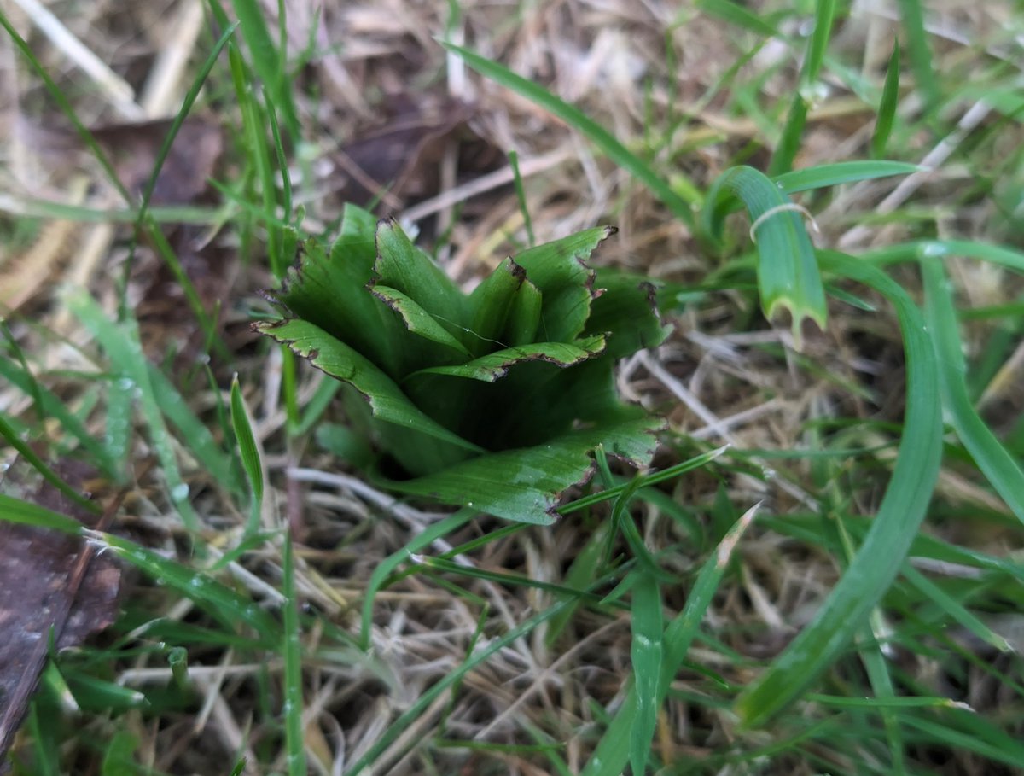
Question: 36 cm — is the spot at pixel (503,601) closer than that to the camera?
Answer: Yep.

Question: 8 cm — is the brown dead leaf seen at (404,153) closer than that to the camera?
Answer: Nope.

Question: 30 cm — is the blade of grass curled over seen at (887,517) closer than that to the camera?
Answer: Yep.

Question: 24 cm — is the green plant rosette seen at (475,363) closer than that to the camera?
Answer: Yep.

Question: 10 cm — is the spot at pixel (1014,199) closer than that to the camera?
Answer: Nope.

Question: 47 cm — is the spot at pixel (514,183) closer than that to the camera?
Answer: Yep.

